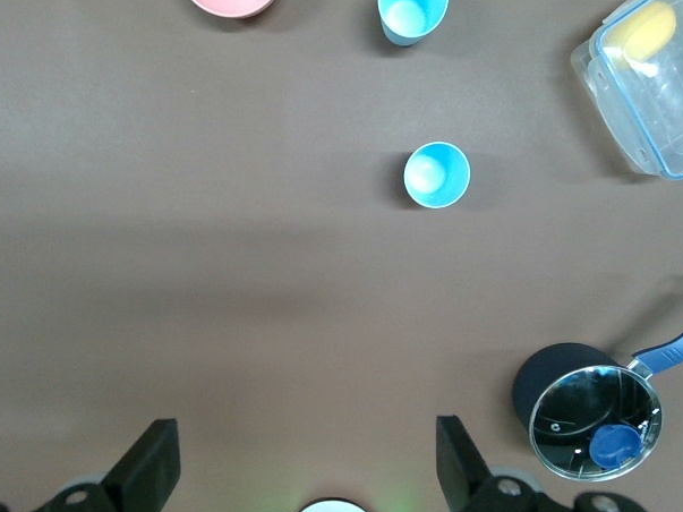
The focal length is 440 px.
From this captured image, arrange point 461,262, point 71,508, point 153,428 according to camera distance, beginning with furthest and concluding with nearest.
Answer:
point 461,262 > point 153,428 > point 71,508

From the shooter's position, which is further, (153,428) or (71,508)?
(153,428)

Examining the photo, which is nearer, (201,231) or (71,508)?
(71,508)

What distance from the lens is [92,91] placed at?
1.927 ft

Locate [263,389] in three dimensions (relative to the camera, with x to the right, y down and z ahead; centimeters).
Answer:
(-12.0, 20.5, 66.8)

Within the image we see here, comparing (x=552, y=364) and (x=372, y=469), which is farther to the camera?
(x=372, y=469)

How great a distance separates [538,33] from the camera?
554mm

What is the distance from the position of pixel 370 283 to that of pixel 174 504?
19.76 inches

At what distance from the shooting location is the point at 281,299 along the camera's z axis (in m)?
0.638

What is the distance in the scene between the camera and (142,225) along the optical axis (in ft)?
2.041

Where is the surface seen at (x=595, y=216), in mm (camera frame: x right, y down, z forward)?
(347, -53, 599)

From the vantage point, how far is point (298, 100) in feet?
1.907

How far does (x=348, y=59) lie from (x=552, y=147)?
0.293 m

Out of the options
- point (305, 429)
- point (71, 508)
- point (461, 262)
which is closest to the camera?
point (71, 508)

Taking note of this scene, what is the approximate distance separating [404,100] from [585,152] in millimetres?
249

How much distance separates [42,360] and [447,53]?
74.2cm

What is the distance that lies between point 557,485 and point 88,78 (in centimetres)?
91.6

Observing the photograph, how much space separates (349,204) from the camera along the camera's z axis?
1.993 feet

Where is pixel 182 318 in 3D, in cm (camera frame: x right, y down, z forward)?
(-23.6, 9.4, 64.9)

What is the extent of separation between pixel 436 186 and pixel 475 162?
61 millimetres

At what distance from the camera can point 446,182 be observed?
581 mm

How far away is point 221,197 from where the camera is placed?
0.610 m

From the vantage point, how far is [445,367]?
65.1 centimetres
